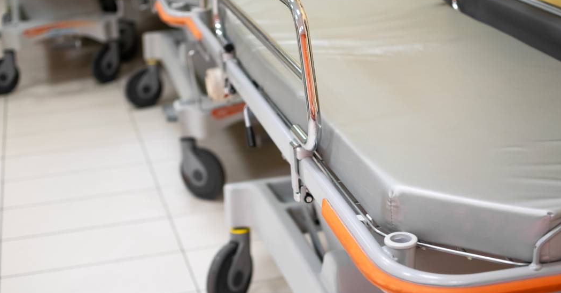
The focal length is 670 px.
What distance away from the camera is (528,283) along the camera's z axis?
1.09 metres

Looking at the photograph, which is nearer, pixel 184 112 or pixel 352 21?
pixel 352 21

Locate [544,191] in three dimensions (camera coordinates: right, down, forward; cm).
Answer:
(47, 8, 118)

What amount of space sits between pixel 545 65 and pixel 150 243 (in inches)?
61.3

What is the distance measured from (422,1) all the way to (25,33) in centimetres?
246

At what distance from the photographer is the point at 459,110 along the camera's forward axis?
1521mm

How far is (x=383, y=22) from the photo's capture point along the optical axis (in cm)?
210

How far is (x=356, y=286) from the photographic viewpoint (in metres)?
1.52

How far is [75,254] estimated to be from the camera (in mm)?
2508

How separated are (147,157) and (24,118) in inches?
36.3

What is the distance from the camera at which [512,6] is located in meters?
2.16

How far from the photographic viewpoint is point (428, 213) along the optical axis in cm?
119

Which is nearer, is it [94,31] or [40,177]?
[40,177]

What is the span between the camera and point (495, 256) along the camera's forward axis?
139 cm

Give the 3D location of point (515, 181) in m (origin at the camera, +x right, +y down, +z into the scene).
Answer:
(0.43, 0.06, 1.22)

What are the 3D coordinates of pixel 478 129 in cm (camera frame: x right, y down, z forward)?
(42, -4, 143)

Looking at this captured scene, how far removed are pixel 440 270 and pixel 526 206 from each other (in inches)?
11.0

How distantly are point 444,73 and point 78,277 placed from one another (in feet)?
4.81

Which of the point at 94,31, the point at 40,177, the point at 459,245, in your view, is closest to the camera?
the point at 459,245

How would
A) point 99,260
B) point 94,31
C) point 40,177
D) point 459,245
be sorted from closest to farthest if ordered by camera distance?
point 459,245 < point 99,260 < point 40,177 < point 94,31

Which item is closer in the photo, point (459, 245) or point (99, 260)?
point (459, 245)

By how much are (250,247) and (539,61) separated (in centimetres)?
106

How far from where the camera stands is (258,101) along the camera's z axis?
1835mm
